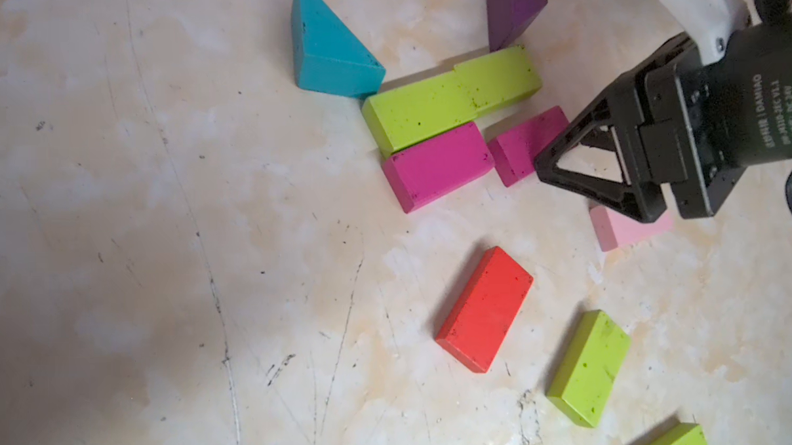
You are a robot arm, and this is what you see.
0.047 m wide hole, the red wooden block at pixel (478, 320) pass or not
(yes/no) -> Yes.
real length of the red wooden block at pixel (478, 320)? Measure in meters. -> 0.061 m.
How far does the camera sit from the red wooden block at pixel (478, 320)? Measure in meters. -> 0.236 m.
